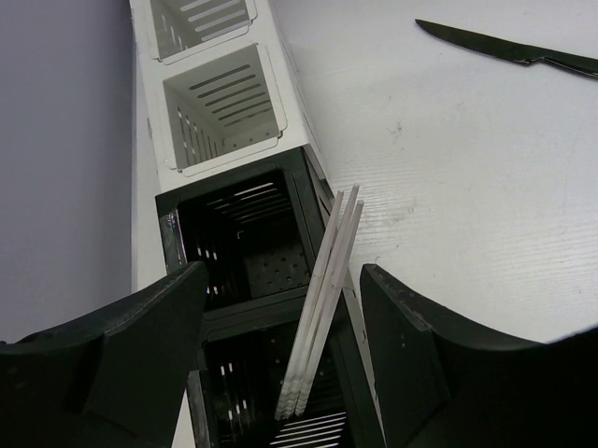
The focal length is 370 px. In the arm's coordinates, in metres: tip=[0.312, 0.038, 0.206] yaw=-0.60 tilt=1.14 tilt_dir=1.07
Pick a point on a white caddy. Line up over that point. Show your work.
White caddy: at (229, 159)
Where the gripper would land: (308, 285)
Error right in the picture ≈ -0.051 m
Error up in the picture ≈ 0.082 m
Picture right, in the arm's axes = (cos(yaw), sin(yaw)) = (cos(-0.60), sin(-0.60)) = (0.825, -0.565)
Picture up, in the arm's axes = (-sin(yaw), cos(yaw)) = (0.565, 0.825)
Move = error right · picture right + error up · picture up = -0.051 · (0.825, -0.565) + 0.082 · (0.565, 0.825) = (0.004, 0.096) m
New position = tip + move = (0.312, 0.038) + (0.004, 0.096) = (0.316, 0.134) m
Distance to move = √(0.004² + 0.096²) = 0.096 m
Already lined up (within 0.02 m)? 0.096 ≥ 0.02, so no
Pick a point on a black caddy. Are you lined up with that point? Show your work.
Black caddy: at (234, 182)
Where the gripper would land: (308, 285)
Error right in the picture ≈ -0.047 m
Error up in the picture ≈ 0.067 m
Picture right, in the arm's axes = (cos(yaw), sin(yaw)) = (cos(-0.60), sin(-0.60)) = (0.825, -0.565)
Picture up, in the arm's axes = (-sin(yaw), cos(yaw)) = (0.565, 0.825)
Move = error right · picture right + error up · picture up = -0.047 · (0.825, -0.565) + 0.067 · (0.565, 0.825) = (-0.001, 0.082) m
New position = tip + move = (0.312, 0.038) + (-0.001, 0.082) = (0.311, 0.120) m
Distance to move = √((-0.001)² + 0.082²) = 0.082 m
Lined up (within 0.02 m)? 0.082 ≥ 0.02, so no
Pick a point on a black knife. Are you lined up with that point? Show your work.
Black knife: at (505, 51)
Where the gripper would land: (308, 285)
Error right in the picture ≈ 0.170 m
Error up in the picture ≈ 0.229 m
Picture right, in the arm's axes = (cos(yaw), sin(yaw)) = (cos(-0.60), sin(-0.60)) = (0.825, -0.565)
Picture up, in the arm's axes = (-sin(yaw), cos(yaw)) = (0.565, 0.825)
Move = error right · picture right + error up · picture up = 0.170 · (0.825, -0.565) + 0.229 · (0.565, 0.825) = (0.270, 0.093) m
New position = tip + move = (0.312, 0.038) + (0.270, 0.093) = (0.582, 0.131) m
Distance to move = √(0.270² + 0.093²) = 0.286 m
Lined up (within 0.02 m)? 0.286 ≥ 0.02, so no
